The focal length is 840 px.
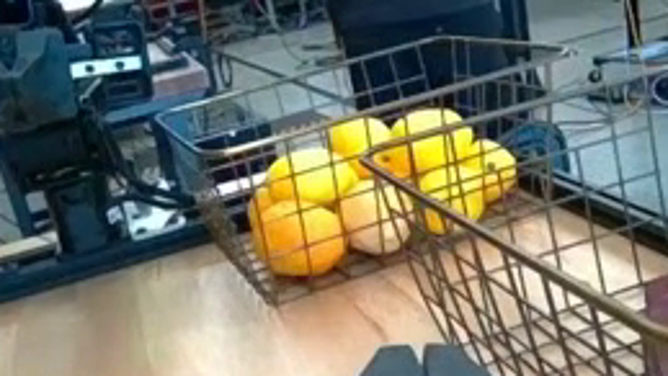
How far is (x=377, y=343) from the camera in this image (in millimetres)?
485

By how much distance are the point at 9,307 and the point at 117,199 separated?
14.4 cm

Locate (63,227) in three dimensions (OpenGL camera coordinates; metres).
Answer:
(-0.236, -0.035, -0.727)

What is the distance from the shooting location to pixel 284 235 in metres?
0.616

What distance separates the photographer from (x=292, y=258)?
24.19 inches

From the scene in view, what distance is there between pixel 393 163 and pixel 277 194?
0.097 m

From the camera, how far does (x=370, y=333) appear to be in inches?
19.73

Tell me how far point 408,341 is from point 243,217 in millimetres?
326

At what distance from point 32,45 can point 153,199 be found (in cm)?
25.4

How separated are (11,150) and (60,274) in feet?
0.369

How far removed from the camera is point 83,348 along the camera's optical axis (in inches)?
22.17

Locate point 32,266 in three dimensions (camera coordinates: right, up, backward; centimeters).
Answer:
(-27.0, -7.1, -74.5)

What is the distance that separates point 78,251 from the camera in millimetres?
738

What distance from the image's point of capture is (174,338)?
54.8 centimetres

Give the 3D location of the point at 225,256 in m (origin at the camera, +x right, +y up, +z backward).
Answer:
(-0.089, -0.056, -0.682)

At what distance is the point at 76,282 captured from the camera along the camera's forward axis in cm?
70.6

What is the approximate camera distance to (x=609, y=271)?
0.519 meters
